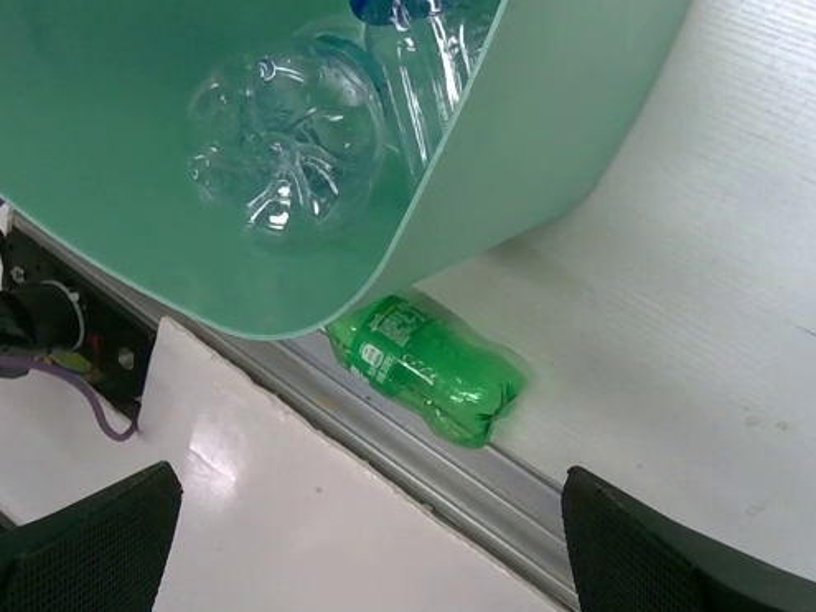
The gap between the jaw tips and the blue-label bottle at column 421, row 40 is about 210 millimetres.
